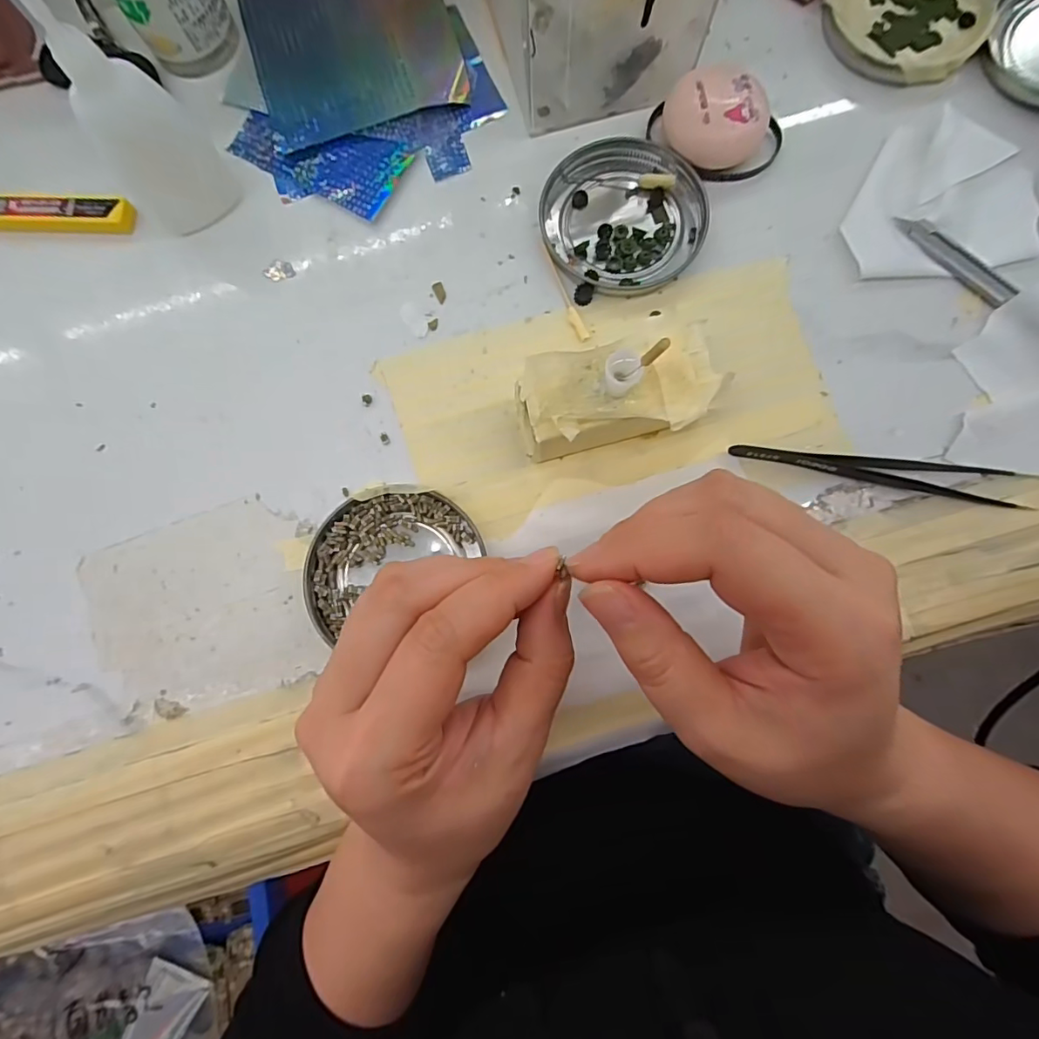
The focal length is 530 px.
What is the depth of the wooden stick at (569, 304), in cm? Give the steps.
Endpoints: (545, 250), (591, 337)
Actual size ≈ 4.8 cm
Size in pixels = √((591 − 545)² + (337 − 250)²) = 98 px
Depth = focal length × actual size / size in pixels = 530 × 4.8 / 98 = 26.0 cm
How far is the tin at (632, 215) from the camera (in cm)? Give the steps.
Endpoints: (538, 219), (710, 219)
Actual size ≈ 8.4 cm
Size in pixels = 710 − 538 = 172 px
Depth = focal length × actual size / size in pixels = 530 × 8.4 / 172 = 25.9 cm
